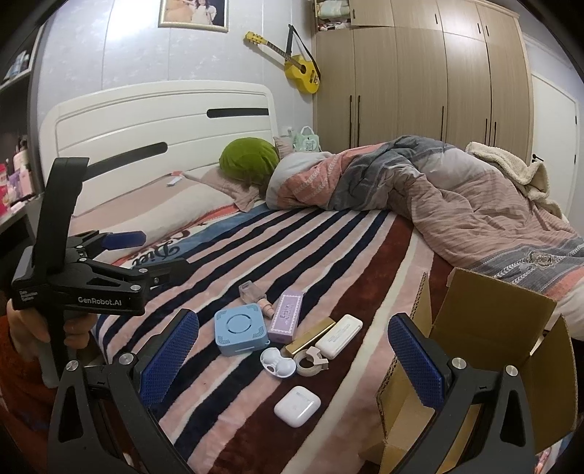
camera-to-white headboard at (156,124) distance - 0.78 m
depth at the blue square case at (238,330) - 0.32 m
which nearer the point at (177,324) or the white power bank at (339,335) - The point at (177,324)
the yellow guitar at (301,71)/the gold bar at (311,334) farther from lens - The yellow guitar
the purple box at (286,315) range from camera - 0.34 m
